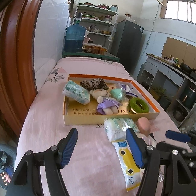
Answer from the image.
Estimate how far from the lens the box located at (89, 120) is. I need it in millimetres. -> 209 mm
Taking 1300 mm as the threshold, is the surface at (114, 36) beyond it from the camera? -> yep
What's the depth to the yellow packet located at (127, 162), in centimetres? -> 13.5 cm
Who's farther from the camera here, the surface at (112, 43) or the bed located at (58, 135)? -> the surface at (112, 43)
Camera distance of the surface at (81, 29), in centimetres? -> 95.6 cm
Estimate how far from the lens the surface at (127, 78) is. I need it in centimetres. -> 55.9 cm
